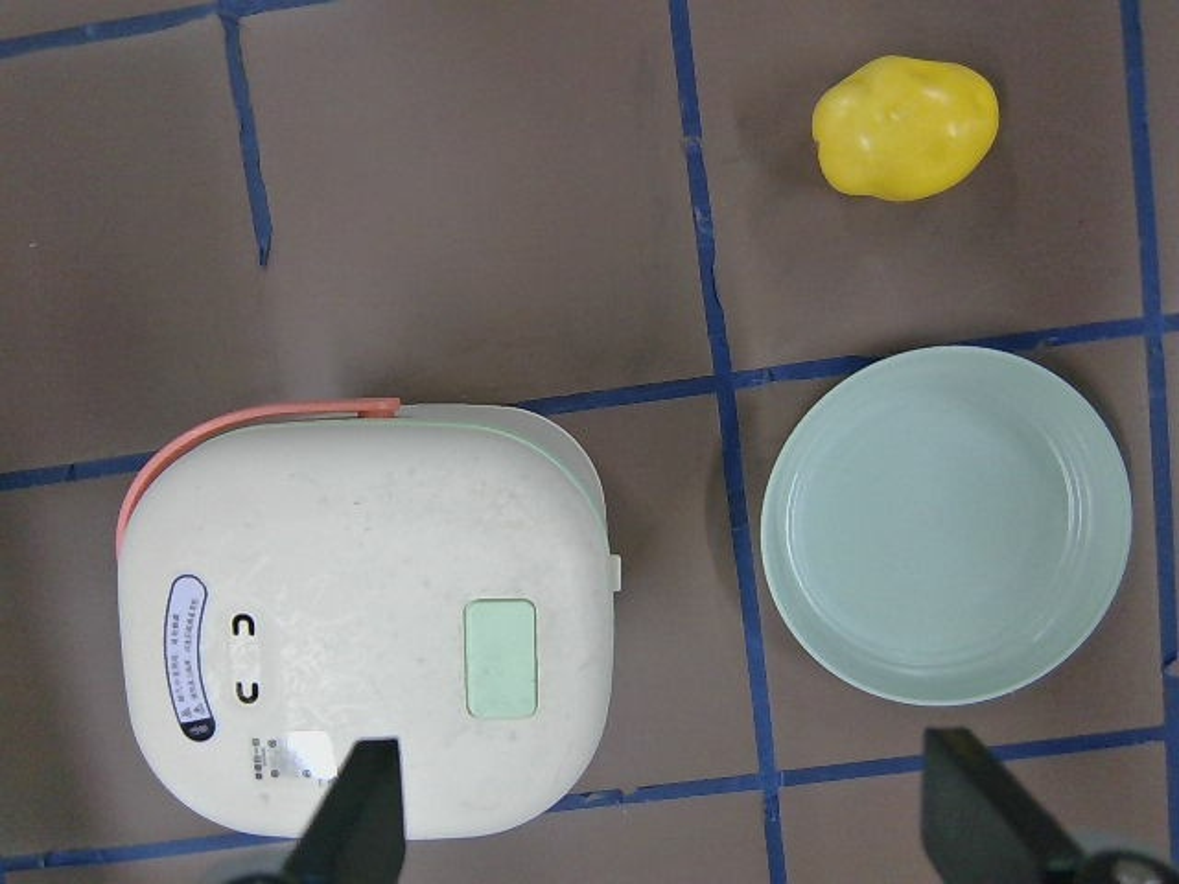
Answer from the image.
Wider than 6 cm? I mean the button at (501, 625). nope
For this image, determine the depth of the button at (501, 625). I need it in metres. roughly 0.307 m
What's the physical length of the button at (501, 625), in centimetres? roughly 4.4 cm
